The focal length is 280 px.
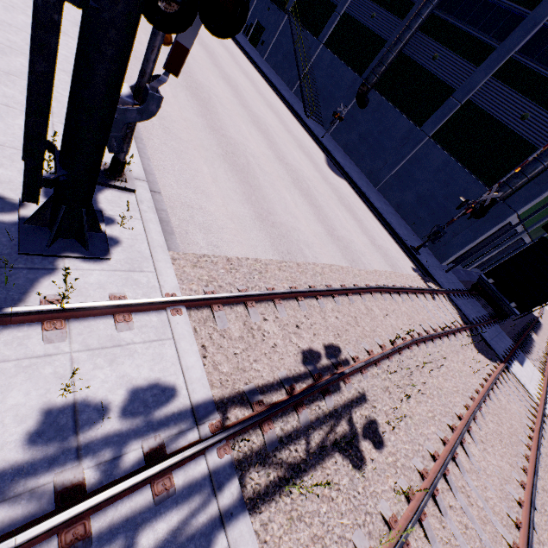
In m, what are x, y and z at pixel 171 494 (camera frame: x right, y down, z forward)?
(-1.11, 2.38, 3.00)

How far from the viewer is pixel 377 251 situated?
13.5 m

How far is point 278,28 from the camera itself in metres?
31.8

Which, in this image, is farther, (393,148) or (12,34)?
(393,148)

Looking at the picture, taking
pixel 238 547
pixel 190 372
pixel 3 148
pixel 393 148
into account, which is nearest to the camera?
pixel 238 547

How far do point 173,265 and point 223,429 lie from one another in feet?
9.60

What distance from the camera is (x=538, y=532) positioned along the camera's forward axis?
22.0 feet

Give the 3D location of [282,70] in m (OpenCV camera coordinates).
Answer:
(1.00, -23.21, 31.41)

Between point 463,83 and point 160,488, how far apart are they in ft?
84.9

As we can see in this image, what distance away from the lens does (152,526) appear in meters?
2.76

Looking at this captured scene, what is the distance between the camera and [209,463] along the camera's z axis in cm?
337

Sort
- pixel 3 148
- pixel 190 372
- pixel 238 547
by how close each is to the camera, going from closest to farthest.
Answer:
pixel 238 547, pixel 190 372, pixel 3 148

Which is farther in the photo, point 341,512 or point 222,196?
point 222,196

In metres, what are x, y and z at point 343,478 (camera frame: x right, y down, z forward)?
(1.13, 3.33, 4.50)

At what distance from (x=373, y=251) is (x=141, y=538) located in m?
12.6

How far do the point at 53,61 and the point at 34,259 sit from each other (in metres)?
2.47

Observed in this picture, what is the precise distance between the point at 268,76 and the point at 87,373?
31645 mm

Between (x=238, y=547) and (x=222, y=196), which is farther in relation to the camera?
(x=222, y=196)

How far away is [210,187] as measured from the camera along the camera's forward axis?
8.00 metres

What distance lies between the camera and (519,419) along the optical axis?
33.8 ft

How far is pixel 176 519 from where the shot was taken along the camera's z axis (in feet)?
9.50

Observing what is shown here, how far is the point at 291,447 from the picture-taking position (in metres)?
4.27

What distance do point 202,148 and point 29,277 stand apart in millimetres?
7253
